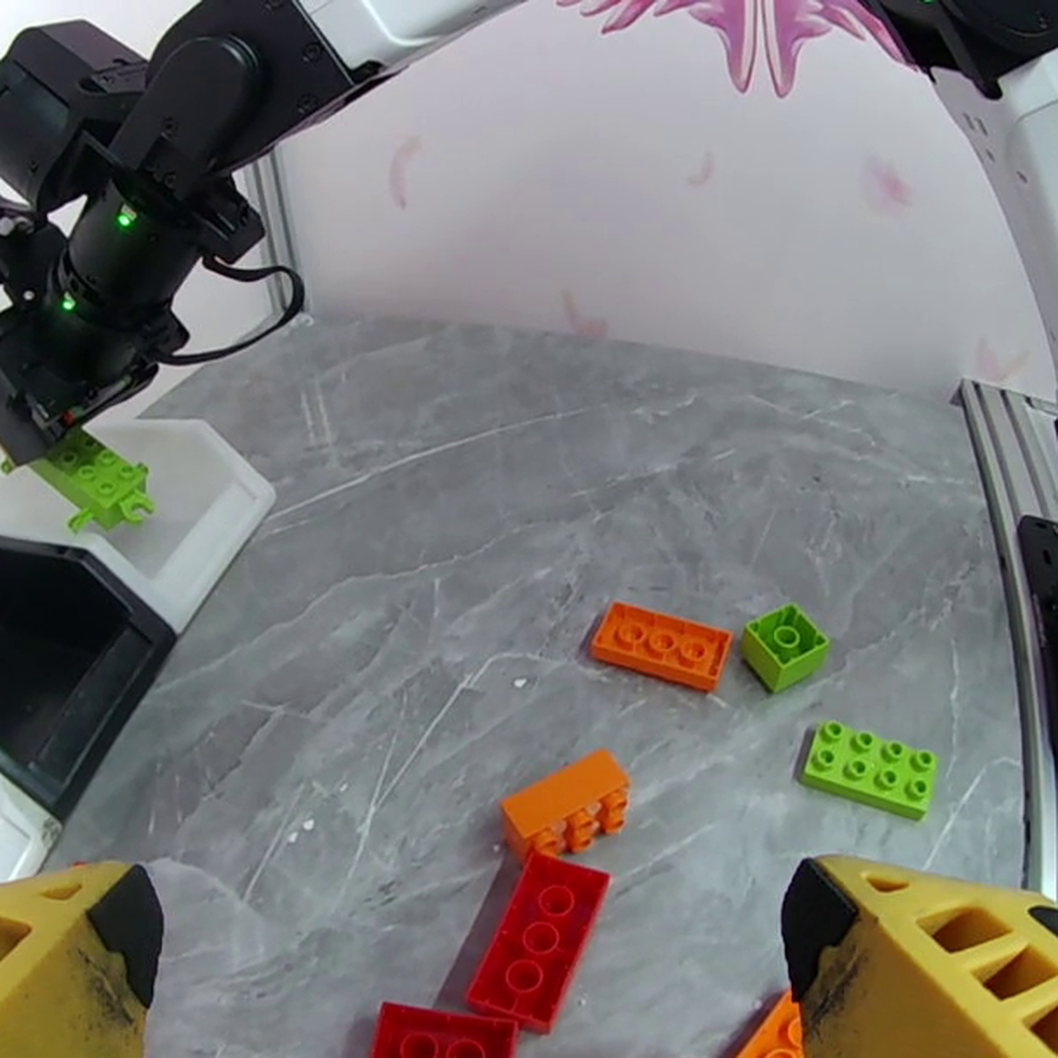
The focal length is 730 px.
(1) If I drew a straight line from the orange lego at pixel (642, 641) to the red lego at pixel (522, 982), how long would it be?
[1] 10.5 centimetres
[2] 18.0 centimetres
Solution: 2
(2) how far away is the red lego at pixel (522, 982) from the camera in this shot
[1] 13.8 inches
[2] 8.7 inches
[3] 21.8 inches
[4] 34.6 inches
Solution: 2
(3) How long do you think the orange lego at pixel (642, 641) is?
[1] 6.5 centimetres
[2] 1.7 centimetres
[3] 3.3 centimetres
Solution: 1
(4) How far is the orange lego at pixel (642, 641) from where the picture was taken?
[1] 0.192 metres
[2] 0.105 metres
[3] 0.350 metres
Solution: 3
